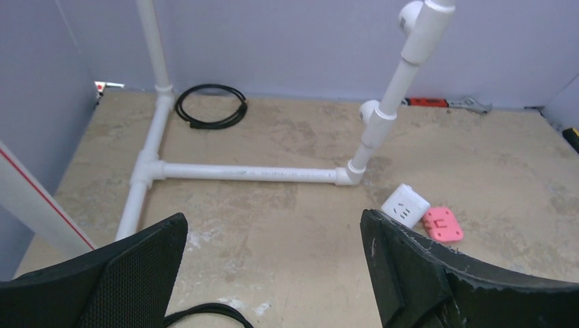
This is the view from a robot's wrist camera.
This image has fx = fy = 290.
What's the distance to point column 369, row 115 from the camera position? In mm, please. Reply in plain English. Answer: Its depth is about 449 millimeters.
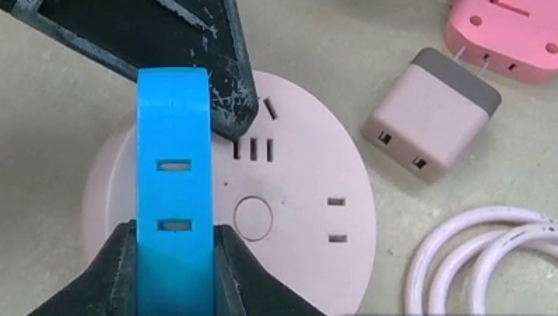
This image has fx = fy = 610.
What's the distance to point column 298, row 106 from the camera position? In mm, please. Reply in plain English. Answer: Its depth is about 212 millimeters.
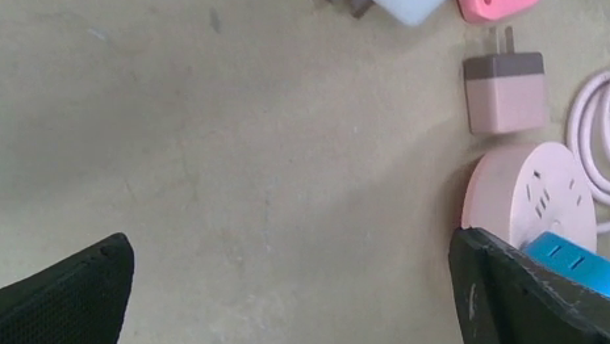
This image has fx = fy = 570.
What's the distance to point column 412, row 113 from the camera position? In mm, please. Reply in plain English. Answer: Its depth is about 312 millimeters.
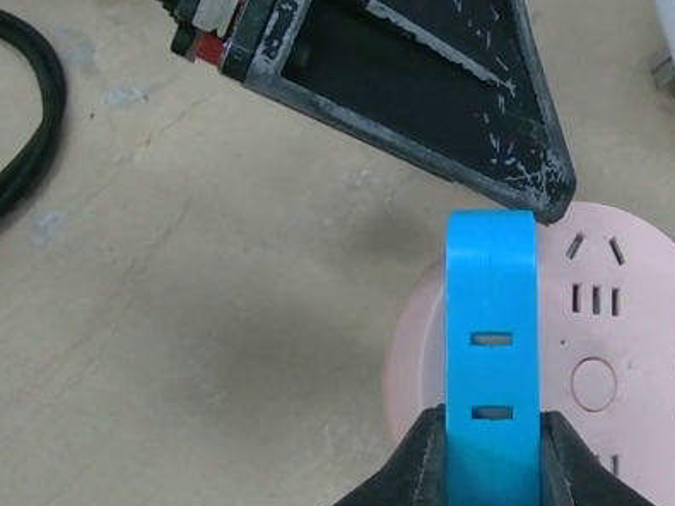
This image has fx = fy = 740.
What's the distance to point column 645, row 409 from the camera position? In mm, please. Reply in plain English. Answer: Its depth is about 187 millimeters.
